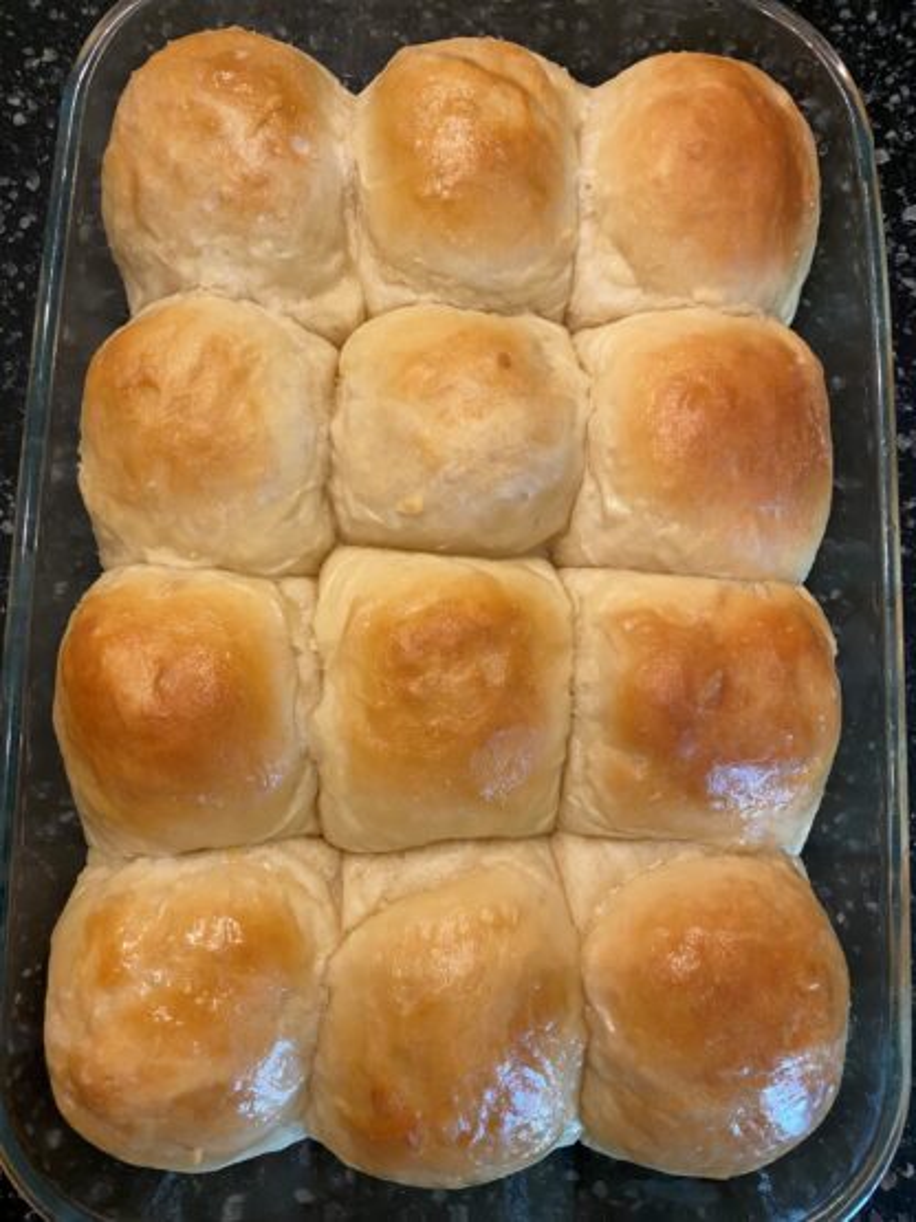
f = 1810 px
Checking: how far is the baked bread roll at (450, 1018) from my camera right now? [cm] 45.2 cm.
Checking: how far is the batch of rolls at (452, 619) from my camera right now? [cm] 45.9 cm.
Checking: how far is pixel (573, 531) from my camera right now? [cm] 49.3 cm.
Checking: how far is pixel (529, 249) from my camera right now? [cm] 48.7 cm.
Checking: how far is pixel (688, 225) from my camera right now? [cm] 49.1 cm.
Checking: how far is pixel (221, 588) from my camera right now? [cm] 46.8 cm.
